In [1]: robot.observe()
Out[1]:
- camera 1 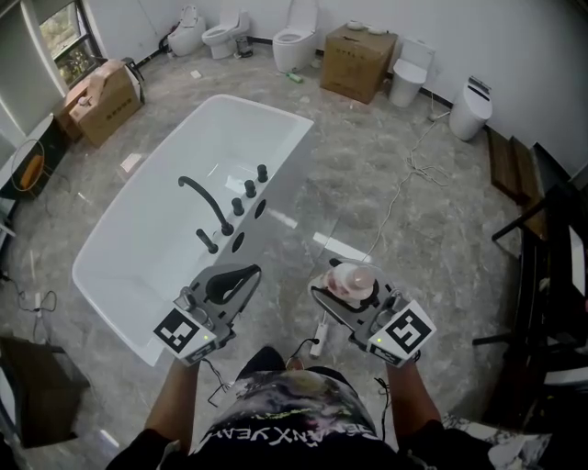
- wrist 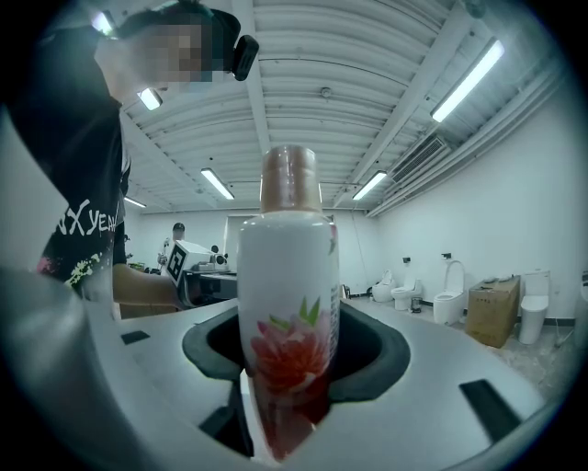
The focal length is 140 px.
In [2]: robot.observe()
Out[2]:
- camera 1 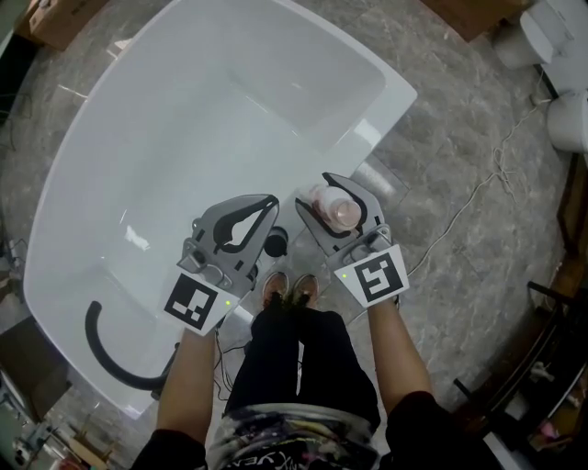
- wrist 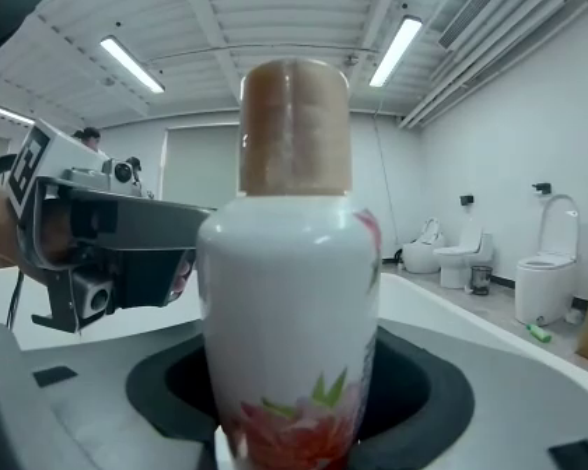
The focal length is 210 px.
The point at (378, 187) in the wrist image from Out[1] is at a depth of 3.48 metres.
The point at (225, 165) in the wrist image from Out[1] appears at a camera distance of 2.62 metres.
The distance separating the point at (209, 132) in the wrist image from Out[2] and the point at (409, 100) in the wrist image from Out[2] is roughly 4.10 metres.
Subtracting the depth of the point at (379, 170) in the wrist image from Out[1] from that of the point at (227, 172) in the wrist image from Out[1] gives 0.56 metres.
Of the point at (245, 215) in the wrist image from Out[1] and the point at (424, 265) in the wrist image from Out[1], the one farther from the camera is the point at (245, 215) in the wrist image from Out[1].
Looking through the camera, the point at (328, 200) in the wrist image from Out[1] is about 4.49 metres away.
